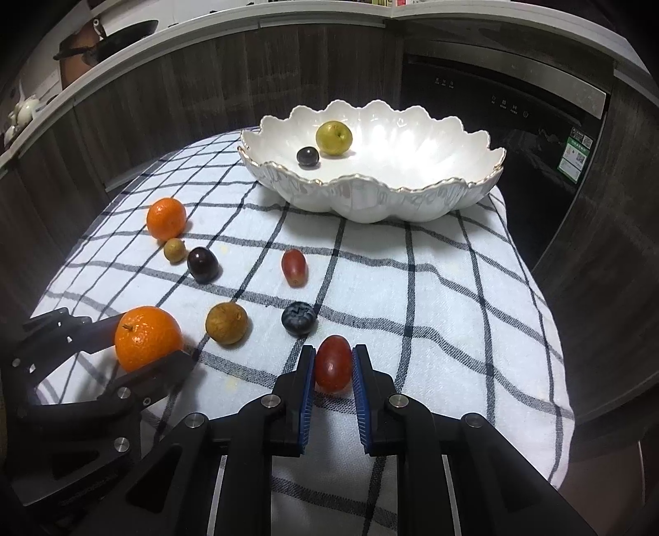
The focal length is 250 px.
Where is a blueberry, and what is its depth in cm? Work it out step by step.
Pixel: (298, 317)
Edge pixels: (291, 333), (305, 302)
Size in pixels = sqrt((305 - 291)^2 + (333 - 302)^2) = 34 px
Real size ≈ 2.1 cm
Depth = focal length * real size / size in pixels = 250 * 2.1 / 34 = 15.4 cm
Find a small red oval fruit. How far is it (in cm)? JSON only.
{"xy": [333, 367], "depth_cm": 11.2}
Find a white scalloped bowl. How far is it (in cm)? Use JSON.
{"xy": [410, 166], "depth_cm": 29.2}
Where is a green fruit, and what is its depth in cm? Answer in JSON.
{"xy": [333, 136], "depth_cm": 28.1}
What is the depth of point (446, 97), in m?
0.443
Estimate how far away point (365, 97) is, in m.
0.626
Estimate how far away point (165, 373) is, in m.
0.106
